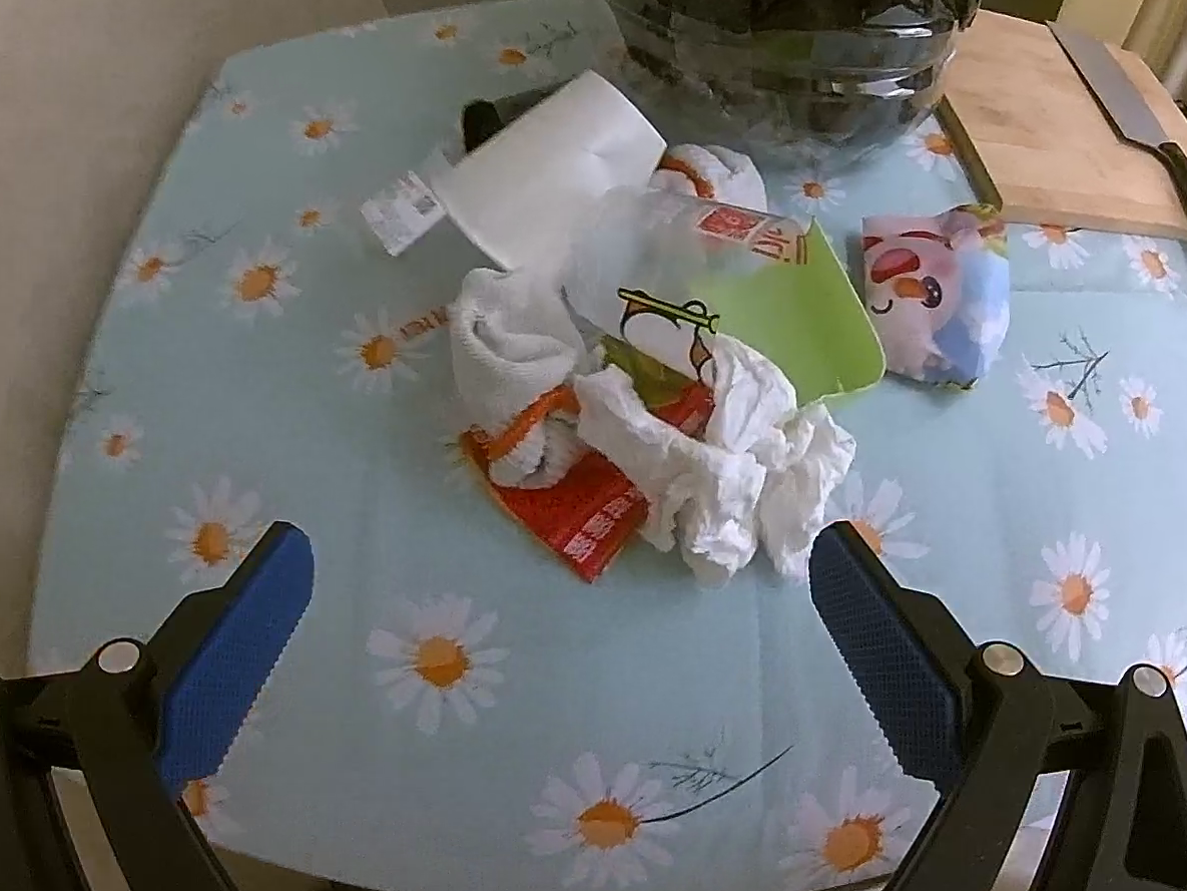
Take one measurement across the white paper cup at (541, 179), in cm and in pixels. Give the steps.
Physical span ~ 9.1 cm
Edge pixels: (476, 245), (624, 96)
Span in the image = sqrt((624 - 476)**2 + (245 - 96)**2) = 210 px
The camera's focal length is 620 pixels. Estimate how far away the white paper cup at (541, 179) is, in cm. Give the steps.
Distance = focal length * physical span / span in the image = 620 * 9.1 / 210 = 26.9 cm
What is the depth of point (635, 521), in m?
0.242
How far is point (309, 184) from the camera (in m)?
0.373
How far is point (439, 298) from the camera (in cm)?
31.8
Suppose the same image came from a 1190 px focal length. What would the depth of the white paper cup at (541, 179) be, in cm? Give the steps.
Distance = focal length * physical span / span in the image = 1190 * 9.1 / 210 = 51.6 cm
